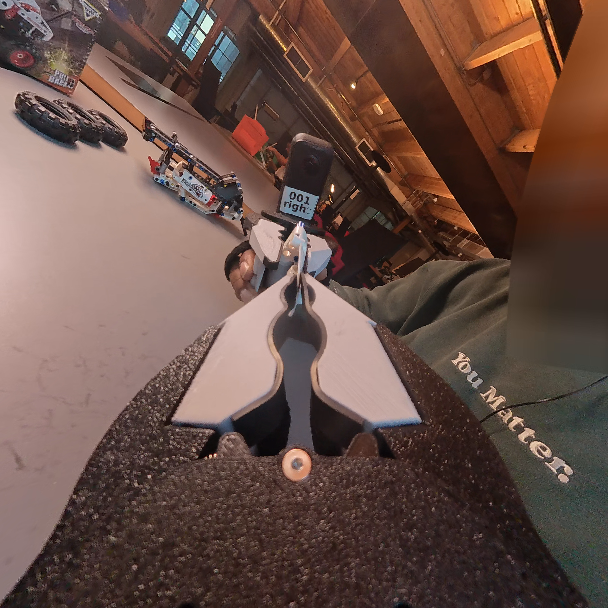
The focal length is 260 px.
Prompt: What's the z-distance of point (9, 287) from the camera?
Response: about 16.2 cm

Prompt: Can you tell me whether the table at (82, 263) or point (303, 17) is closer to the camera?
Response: the table at (82, 263)

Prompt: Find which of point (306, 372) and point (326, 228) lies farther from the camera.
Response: point (326, 228)

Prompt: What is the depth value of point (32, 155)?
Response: about 26.2 cm

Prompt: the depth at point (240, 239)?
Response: about 54.8 cm

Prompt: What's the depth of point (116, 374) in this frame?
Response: about 17.2 cm

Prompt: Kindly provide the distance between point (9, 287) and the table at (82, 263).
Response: about 5.7 cm

